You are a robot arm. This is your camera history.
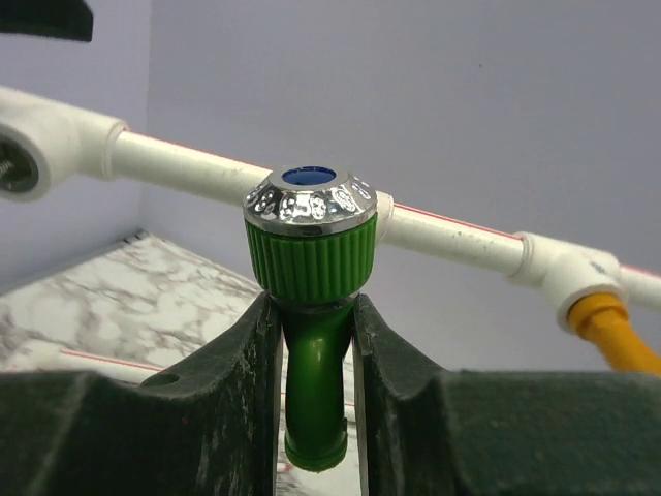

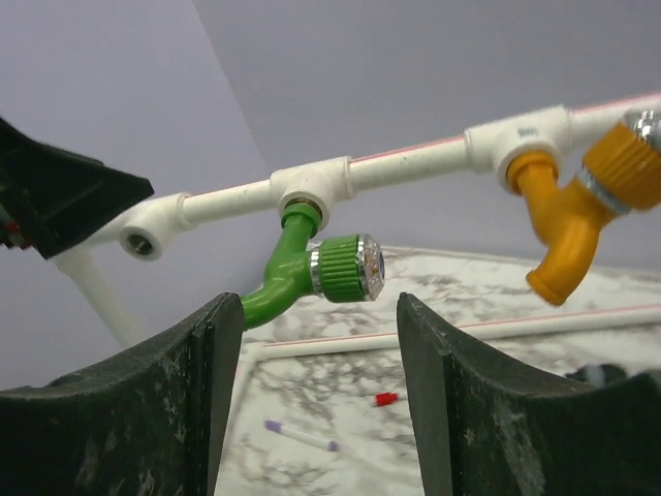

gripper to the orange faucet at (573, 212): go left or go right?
right
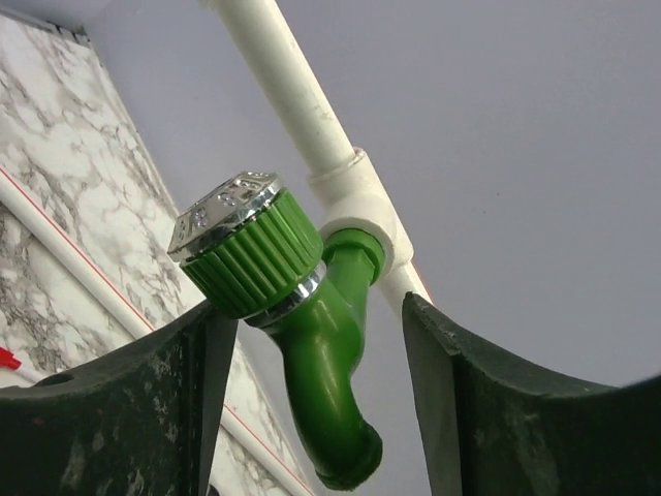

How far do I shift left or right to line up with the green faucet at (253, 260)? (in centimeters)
left: 1.4 centimetres
